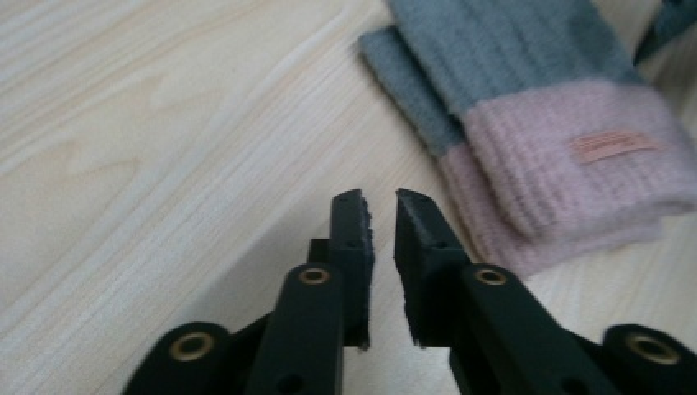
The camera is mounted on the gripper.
[request] How much farther than the gloves located at (567,140) is pixel (396,153) from the camera?
[reply] Pixel (396,153) is farther by 1.0 inches.
[request] how far the gloves located at (567,140) from pixel (207,17)
[reply] That's roughly 6.0 inches.
[request] Estimate the camera's range to pixel (191,168).
[reply] It's about 5.1 inches away.
[request] Tell me the distance from the camera to pixel (285,193).
[reply] 5.3 inches, roughly.
